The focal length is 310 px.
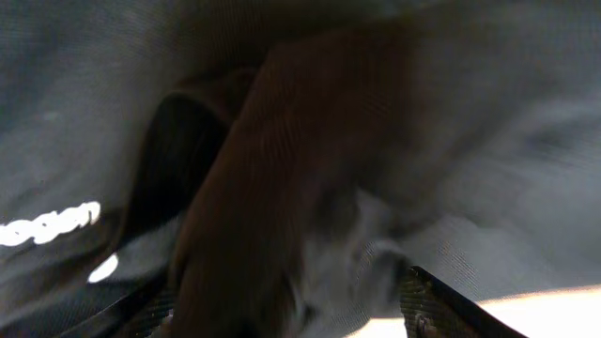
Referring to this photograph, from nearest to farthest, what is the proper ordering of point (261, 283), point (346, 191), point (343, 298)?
point (261, 283)
point (346, 191)
point (343, 298)

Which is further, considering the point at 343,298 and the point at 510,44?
the point at 343,298

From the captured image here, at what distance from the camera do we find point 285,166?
0.09m

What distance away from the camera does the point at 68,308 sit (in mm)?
114

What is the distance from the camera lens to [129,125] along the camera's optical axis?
0.10 m

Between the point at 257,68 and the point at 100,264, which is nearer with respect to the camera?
the point at 257,68

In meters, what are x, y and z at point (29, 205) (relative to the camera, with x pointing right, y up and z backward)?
(-0.094, -0.012, -0.104)

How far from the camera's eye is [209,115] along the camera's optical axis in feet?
0.30

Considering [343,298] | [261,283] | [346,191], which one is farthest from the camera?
[343,298]

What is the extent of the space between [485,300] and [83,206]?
0.565 ft

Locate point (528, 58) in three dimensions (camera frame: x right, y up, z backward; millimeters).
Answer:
(68, 33, -90)

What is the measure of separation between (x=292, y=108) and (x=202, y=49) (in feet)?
0.11

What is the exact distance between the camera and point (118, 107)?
95mm

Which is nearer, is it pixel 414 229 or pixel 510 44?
pixel 510 44

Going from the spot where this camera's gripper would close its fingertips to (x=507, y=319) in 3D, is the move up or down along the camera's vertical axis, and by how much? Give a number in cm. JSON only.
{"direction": "down", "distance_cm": 3.8}

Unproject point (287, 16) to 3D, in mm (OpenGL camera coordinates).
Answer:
(-4, 44, -87)

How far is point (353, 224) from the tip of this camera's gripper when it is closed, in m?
0.03

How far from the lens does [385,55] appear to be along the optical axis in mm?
87

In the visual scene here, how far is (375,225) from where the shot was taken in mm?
119

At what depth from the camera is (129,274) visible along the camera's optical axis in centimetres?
12.0

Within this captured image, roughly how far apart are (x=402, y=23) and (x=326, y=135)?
3.8 centimetres

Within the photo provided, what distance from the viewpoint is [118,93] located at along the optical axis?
9.2 cm

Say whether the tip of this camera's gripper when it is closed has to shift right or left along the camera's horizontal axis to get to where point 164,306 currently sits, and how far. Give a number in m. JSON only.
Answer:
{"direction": "left", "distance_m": 0.032}

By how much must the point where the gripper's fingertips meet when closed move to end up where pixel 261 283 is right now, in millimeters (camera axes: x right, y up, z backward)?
(-10, 3, 12)

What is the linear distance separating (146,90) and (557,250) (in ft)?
0.55

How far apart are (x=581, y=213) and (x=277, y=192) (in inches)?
4.68
